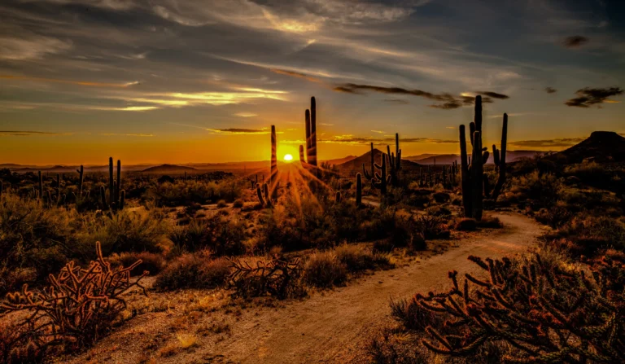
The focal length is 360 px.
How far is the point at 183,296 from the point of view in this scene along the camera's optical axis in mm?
8656

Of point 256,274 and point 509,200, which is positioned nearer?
point 256,274

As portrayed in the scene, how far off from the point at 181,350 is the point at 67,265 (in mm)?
2485

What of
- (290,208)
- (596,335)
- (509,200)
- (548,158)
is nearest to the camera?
(596,335)

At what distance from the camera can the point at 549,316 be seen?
2922 millimetres

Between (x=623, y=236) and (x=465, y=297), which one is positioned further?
(x=623, y=236)

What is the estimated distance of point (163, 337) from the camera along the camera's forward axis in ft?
21.2

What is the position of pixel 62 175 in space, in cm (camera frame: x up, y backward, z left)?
(127, -7069, 4873)

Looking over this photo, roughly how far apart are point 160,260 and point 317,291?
5.47 m

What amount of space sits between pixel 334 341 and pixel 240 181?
39949 millimetres

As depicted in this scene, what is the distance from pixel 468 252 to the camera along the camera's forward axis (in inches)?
519

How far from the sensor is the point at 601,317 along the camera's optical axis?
312 cm

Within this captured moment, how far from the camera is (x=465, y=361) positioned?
5223mm

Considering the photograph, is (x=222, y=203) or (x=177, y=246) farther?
(x=222, y=203)

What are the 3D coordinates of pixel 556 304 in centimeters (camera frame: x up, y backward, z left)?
(-102, -303, -203)

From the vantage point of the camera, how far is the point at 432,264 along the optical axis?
1140 cm

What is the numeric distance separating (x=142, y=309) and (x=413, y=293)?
604 cm

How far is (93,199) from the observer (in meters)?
24.6

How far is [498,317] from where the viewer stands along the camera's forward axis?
306 centimetres

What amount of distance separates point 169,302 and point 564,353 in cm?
771

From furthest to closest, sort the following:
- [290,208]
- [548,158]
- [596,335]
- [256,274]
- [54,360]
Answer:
1. [548,158]
2. [290,208]
3. [256,274]
4. [54,360]
5. [596,335]

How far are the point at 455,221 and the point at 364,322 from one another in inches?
551

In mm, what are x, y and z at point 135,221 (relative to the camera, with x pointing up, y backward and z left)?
(-1520, -14125, 6887)
